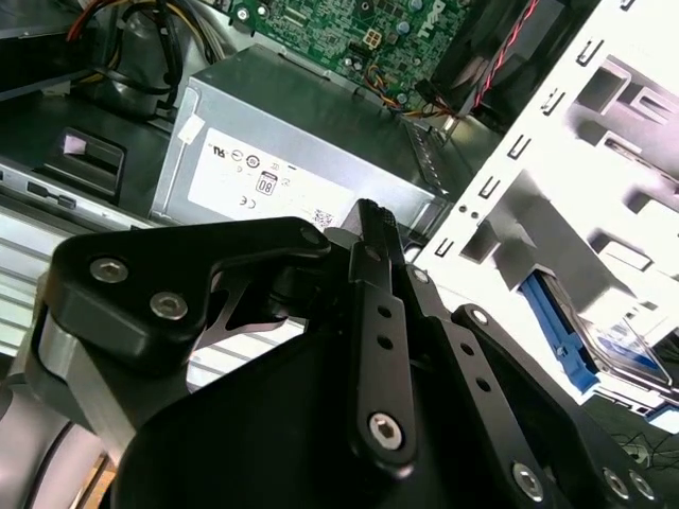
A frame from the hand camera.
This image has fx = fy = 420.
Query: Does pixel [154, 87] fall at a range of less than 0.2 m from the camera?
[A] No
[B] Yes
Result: A
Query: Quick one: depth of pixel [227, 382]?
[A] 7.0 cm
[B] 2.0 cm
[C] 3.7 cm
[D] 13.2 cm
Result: A
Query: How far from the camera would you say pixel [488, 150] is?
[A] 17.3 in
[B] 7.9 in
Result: B
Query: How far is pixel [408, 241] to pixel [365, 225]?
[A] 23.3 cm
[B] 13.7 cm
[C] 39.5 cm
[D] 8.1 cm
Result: D
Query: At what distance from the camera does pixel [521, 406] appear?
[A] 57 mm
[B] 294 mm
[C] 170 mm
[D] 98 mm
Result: D
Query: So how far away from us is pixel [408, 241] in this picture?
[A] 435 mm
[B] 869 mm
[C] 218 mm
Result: C
